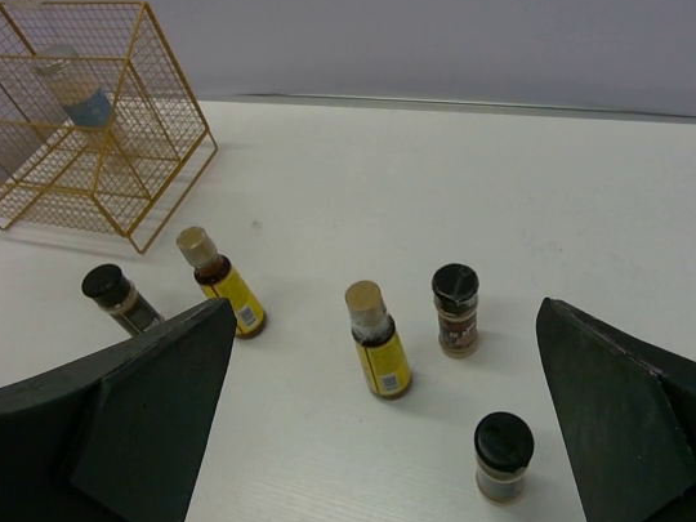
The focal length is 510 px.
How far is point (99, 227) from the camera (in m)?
0.706
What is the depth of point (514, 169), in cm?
65.8
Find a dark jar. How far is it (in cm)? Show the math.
Position in the image: (503, 455)
Endpoints: (476, 458), (532, 454)
Apparent span = sqrt((532 - 476)**2 + (458 - 454)**2) = 56 px
True span ~ 3.8 cm
Distance from the camera = focal length * true span / apparent span = 510 * 3.8 / 56 = 34.6 cm
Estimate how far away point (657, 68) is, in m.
0.667
